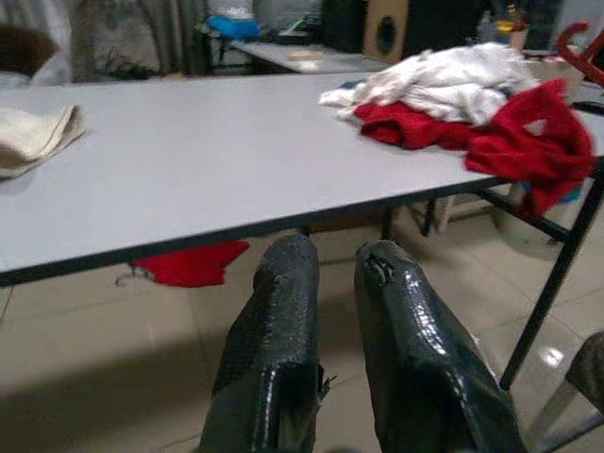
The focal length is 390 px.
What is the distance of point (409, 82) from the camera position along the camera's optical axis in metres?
0.587

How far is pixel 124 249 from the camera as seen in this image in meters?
0.330

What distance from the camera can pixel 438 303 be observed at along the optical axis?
0.229 feet

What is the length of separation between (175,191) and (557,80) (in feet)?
1.648

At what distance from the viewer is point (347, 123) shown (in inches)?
25.82

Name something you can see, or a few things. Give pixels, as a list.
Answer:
- red scrap (189, 265)

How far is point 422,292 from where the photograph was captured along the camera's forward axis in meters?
0.071

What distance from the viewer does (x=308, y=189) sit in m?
0.438

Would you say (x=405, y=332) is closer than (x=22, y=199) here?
Yes

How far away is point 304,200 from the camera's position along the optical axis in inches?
16.28

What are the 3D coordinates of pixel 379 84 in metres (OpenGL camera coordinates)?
(0.130, 0.247, -0.660)

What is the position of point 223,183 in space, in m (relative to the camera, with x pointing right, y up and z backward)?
(-0.094, 0.051, -0.445)

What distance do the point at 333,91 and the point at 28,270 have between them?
65.5 cm

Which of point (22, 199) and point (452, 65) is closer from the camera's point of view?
point (22, 199)

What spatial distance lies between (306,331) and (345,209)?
0.352m

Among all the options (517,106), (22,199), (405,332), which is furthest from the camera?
(517,106)

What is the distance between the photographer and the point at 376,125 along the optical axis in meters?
0.578

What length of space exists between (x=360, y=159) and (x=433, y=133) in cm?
12.9
